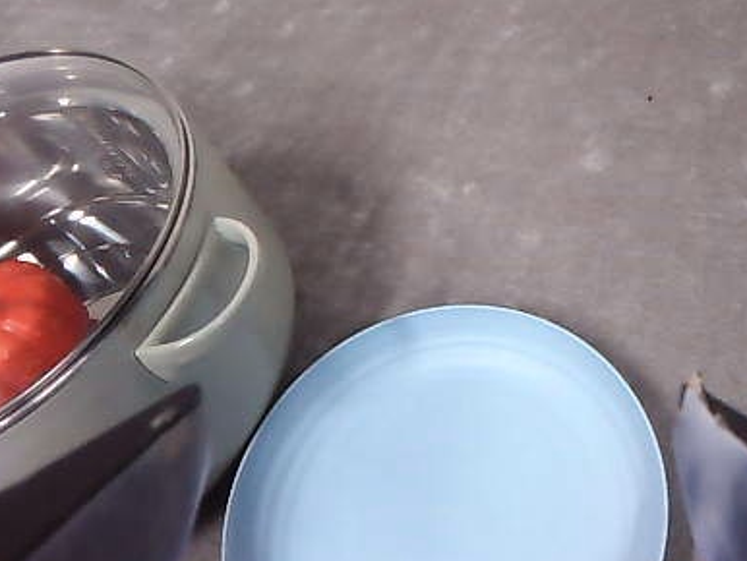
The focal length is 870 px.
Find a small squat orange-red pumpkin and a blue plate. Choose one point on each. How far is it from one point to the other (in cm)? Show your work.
Small squat orange-red pumpkin: pixel (8, 320), depth ≈ 40.4 cm
Blue plate: pixel (455, 472), depth ≈ 41.1 cm
Difference across the image ≈ 21.8 cm
Depth difference = 41.1 - 40.4 = 0.7 cm
Distance = sqrt(difference across the image^2 + depth difference^2) = sqrt(21.8^2 + 0.7^2) = 21.8 cm
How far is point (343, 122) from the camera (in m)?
0.589
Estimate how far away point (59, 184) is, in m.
0.487
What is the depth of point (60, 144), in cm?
47.4
